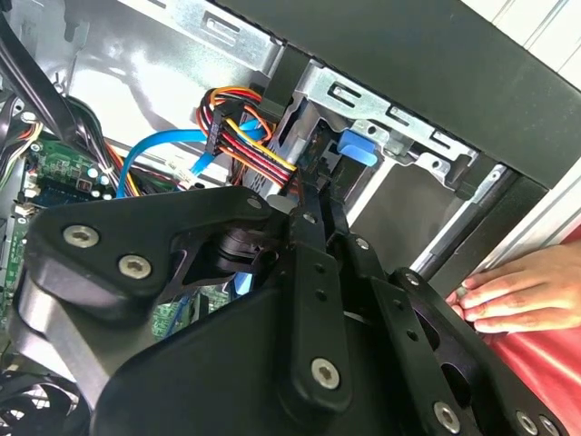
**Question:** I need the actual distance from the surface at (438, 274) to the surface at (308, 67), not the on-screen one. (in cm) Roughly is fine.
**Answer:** 12 centimeters

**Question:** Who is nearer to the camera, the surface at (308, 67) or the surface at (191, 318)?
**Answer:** The surface at (308, 67)

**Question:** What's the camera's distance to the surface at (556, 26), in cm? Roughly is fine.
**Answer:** 29 centimeters

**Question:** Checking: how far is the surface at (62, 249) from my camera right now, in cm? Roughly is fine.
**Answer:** 7 centimeters

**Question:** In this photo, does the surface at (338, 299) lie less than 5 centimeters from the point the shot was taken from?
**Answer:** No

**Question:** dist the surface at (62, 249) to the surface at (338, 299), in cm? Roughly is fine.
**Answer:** 6 centimeters

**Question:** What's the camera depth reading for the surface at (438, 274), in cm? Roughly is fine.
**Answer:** 18 centimeters

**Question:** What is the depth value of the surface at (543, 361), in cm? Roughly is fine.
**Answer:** 54 centimeters

